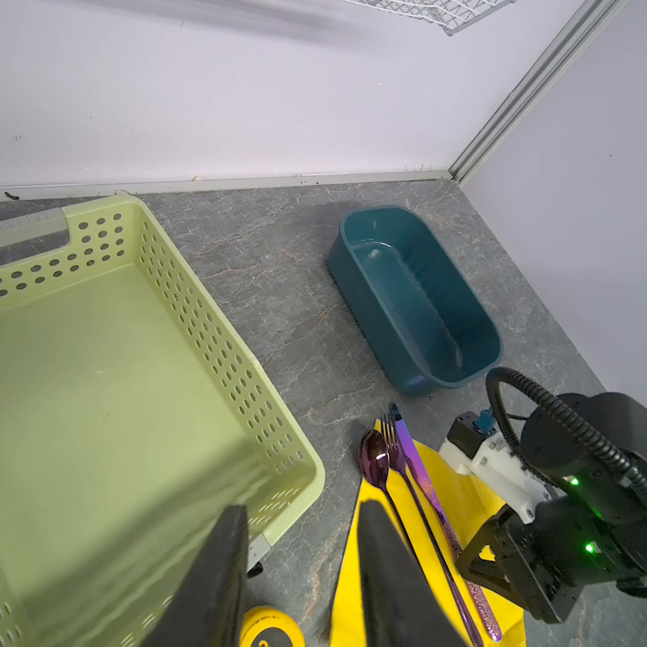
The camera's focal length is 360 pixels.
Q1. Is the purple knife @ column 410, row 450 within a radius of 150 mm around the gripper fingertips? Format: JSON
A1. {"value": false}

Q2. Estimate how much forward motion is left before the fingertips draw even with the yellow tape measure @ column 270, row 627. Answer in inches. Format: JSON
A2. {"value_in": 3.3}

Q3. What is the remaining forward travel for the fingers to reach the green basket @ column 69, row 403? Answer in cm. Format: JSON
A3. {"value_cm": 18.8}

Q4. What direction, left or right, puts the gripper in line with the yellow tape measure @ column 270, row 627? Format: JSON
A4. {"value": "left"}

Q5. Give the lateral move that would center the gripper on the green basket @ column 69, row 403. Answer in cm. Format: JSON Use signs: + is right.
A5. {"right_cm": -19.1}

